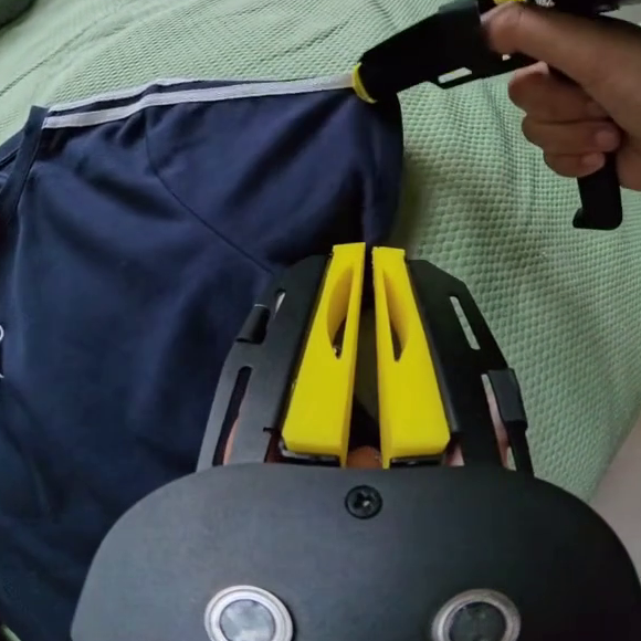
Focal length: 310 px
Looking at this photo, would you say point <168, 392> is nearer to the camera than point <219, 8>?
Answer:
yes
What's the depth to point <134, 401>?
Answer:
about 19.7 cm
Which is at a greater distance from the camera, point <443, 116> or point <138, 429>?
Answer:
point <443, 116>
